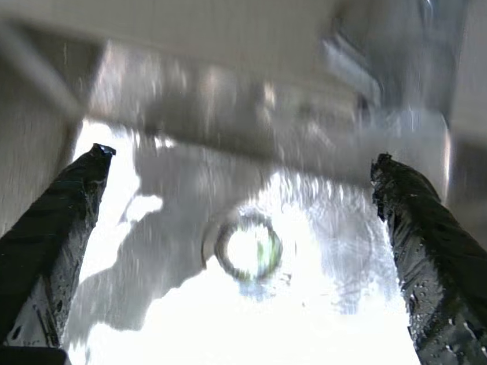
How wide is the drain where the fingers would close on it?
0.082 m
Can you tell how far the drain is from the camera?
0.479 m
